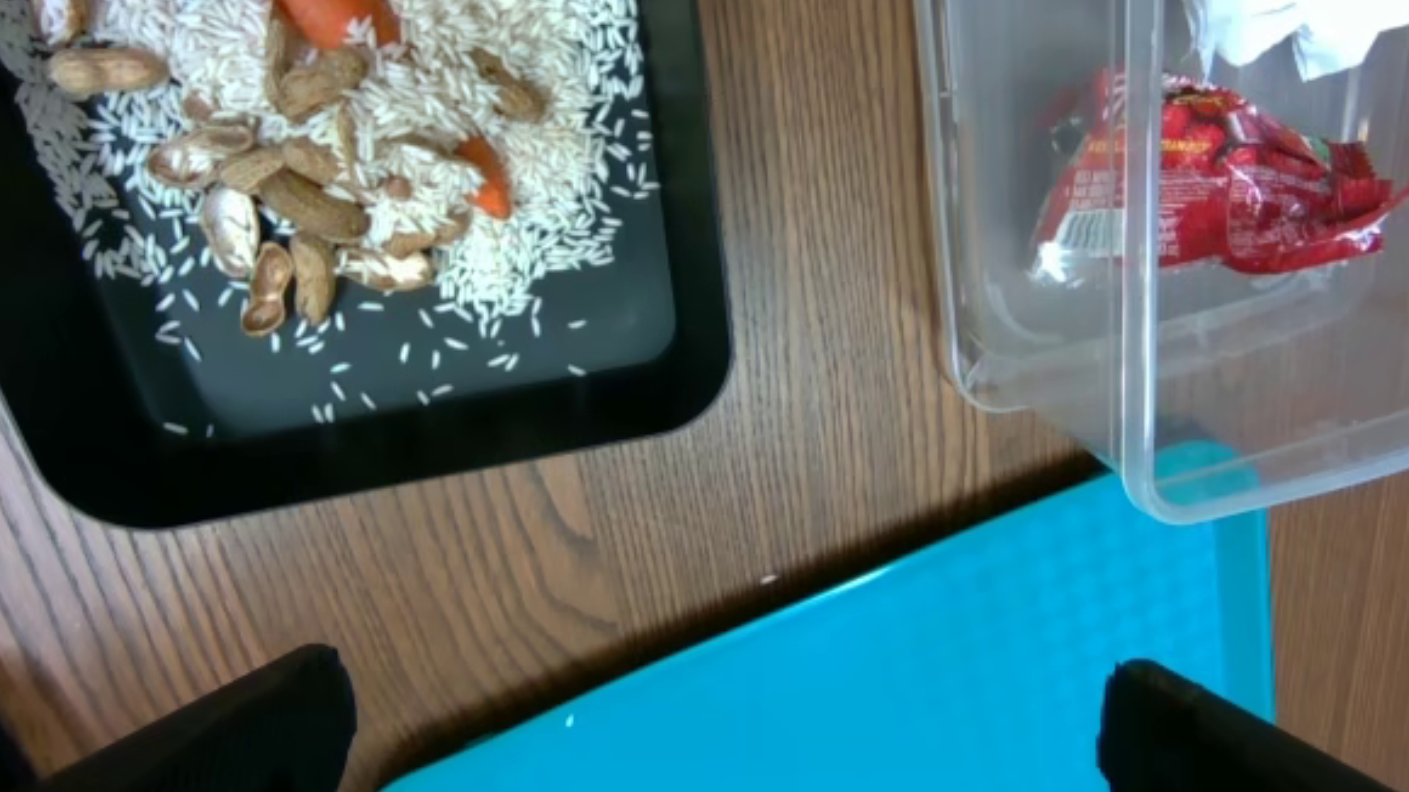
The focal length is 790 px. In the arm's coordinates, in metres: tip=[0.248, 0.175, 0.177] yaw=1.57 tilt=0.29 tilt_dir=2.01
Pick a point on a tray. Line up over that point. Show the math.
Tray: pixel (98, 385)
Spot straight below the gripper: (587, 336)
Offset right in the image ≈ -0.141 m
Offset up in the image ≈ -0.005 m
Image right, in the arm's axes = (cos(yaw), sin(yaw)) = (cos(1.57), sin(1.57)) = (0.001, 1.000)
Image up, in the arm's axes = (-sin(yaw), cos(yaw)) = (-1.000, 0.001)
Move = offset right · image right + offset up · image up = -0.141 · (0.001, 1.000) + (-0.005) · (-1.000, 0.001) = (0.005, -0.141) m
Goal = tip + move = (0.248, 0.175) + (0.005, -0.141) = (0.253, 0.034) m
Length of the move = √(0.005² + (-0.141)²) = 0.141 m
Lined up before moving (within 0.02 m)? 0.141 ≥ 0.02, so no
